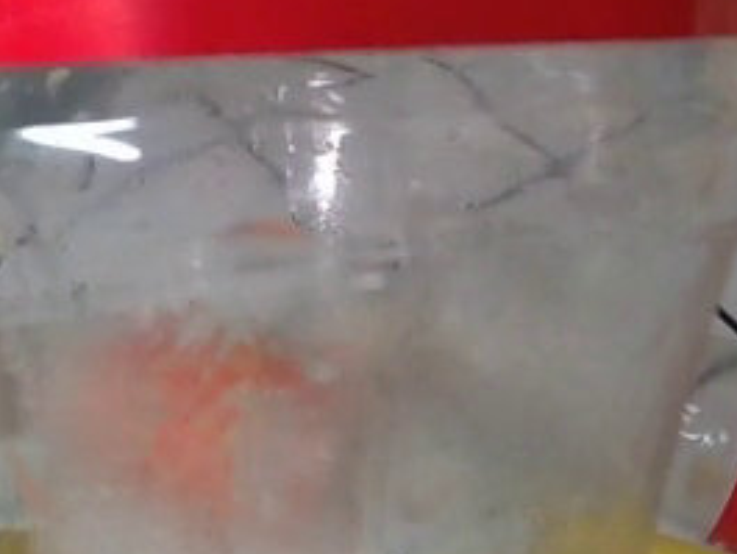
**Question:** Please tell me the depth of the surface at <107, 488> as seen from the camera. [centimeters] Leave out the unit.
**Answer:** 5.5

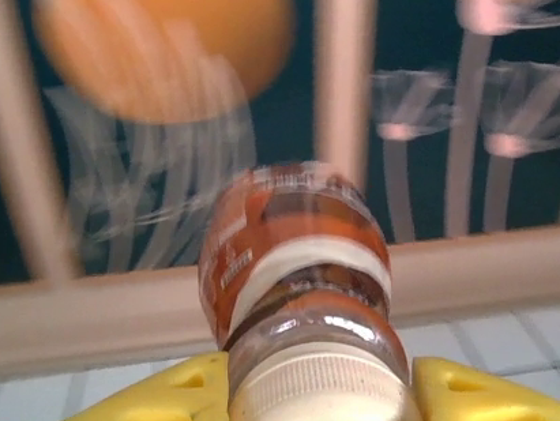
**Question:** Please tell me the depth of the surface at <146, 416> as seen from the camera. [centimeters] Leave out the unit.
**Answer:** 7.2

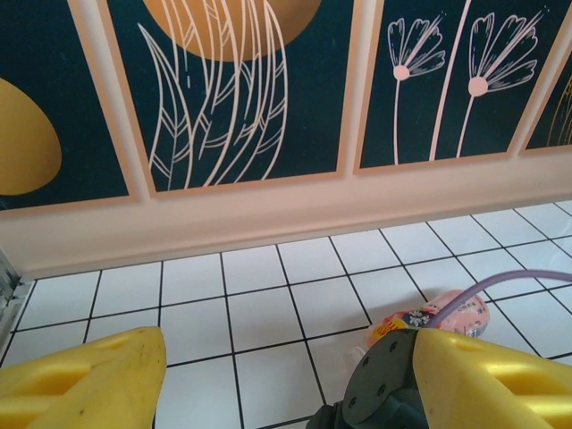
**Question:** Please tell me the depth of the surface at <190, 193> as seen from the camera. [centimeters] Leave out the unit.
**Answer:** 58.9

